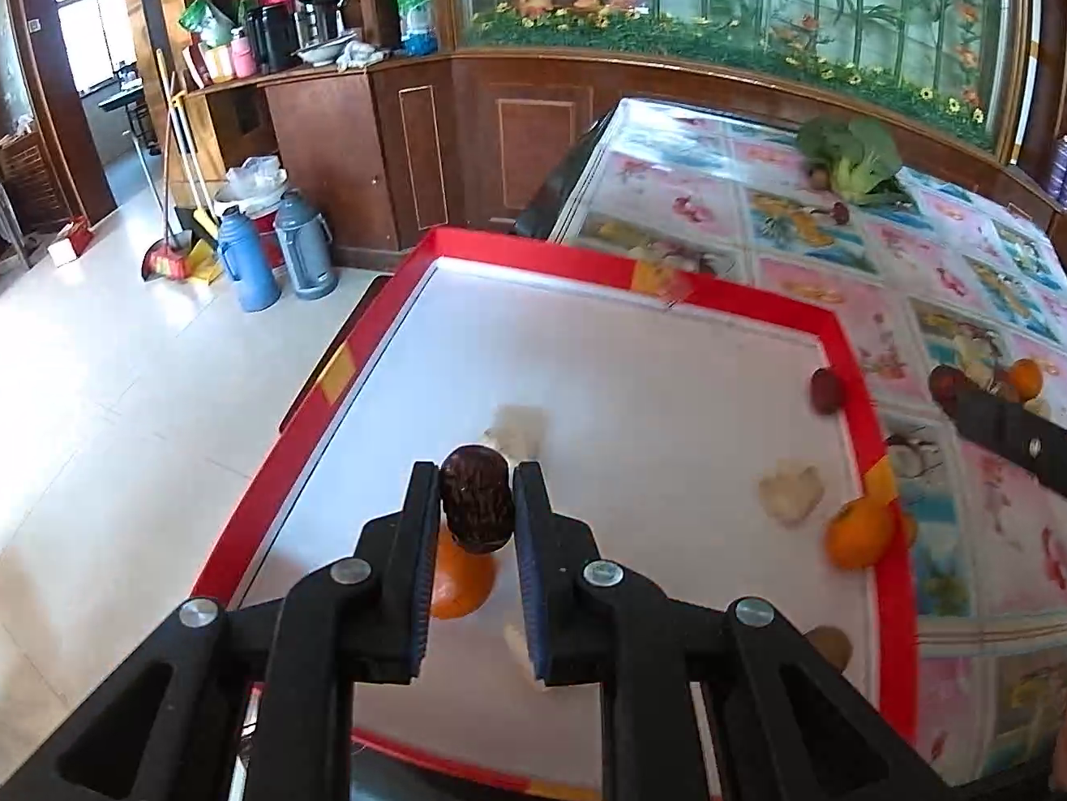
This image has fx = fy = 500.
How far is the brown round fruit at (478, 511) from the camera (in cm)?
12.3
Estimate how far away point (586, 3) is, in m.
1.086
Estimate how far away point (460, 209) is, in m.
1.626
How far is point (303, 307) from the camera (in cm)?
161.6
